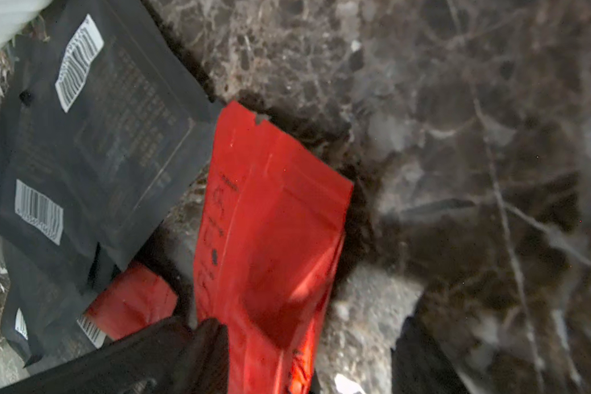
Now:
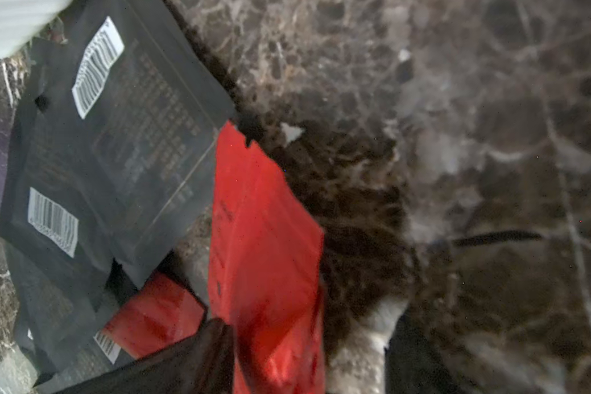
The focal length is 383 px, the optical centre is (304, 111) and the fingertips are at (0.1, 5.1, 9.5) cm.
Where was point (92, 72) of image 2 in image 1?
[74, 67]
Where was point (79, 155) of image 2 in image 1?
[63, 147]
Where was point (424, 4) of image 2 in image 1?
[371, 0]
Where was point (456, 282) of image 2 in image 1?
[405, 249]
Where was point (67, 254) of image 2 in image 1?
[54, 242]
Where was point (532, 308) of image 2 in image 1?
[468, 268]
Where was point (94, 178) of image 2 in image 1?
[77, 168]
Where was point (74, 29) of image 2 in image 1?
[56, 27]
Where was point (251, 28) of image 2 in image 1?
[222, 23]
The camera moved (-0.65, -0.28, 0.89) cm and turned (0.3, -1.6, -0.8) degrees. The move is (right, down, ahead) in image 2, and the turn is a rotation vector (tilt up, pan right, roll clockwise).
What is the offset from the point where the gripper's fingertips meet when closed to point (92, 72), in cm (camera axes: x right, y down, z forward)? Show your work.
Same point in image 1: (74, 67)
Lens distortion: small
Corrected for the turn = (74, 67) rotated by (-0.3, 1.6, 0.8) degrees = (89, 67)
Disparity in y = 67 - 72 = -5 px, too small to triangulate
Estimated depth: about 14.3 cm
Right of the camera = (x - centre x) * depth / focal length = (92 - 304) * 14.3 / 383 = -7.9 cm
Down from the camera = (y - centre y) * depth / focal length = (72 - 111) * 14.3 / 383 = -1.5 cm
From the fingertips = (right, down, depth) - fingertips = (-7.9, -1.5, 14.3) - (0.1, 5.1, 9.5) = (-8.0, -6.6, 4.8) cm
Would the fingertips close on that exact spot? no
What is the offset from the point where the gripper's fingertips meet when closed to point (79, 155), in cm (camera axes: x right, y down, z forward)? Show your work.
Same point in image 1: (63, 147)
Lens distortion: small, but non-square pixels can throw off triangulation
Estimated depth: about 15.0 cm
Right of the camera = (x - centre x) * depth / focal length = (79 - 304) * 15.0 / 383 = -8.8 cm
Down from the camera = (y - centre y) * depth / focal length = (155 - 111) * 15.0 / 383 = 1.7 cm
From the fingertips = (right, down, depth) - fingertips = (-8.8, 1.7, 15.0) - (0.1, 5.1, 9.5) = (-8.9, -3.4, 5.5) cm
Would the fingertips close on that exact spot? no
